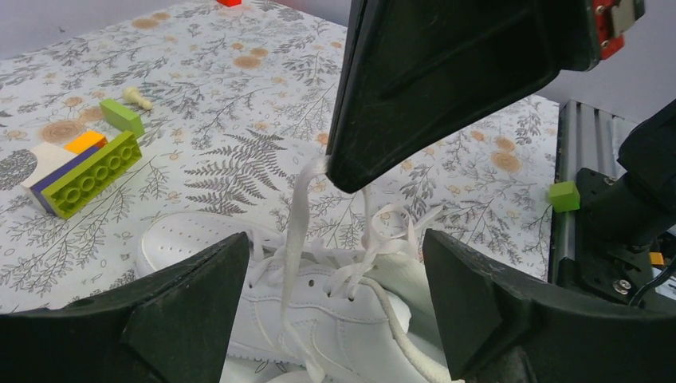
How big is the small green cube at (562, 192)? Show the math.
Actual span ~ 3.6 cm
Endpoints: (561, 182), (566, 212)
Apparent span = sqrt((566 - 561)**2 + (212 - 182)**2) = 30 px
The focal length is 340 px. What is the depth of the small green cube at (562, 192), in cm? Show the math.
Distance from the camera = focal length * actual span / apparent span = 340 * 3.6 / 30 = 40.8 cm
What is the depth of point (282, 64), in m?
0.544
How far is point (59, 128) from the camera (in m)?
0.376
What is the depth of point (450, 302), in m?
0.111
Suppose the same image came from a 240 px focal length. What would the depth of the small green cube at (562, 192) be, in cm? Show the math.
Distance from the camera = focal length * actual span / apparent span = 240 * 3.6 / 30 = 28.8 cm
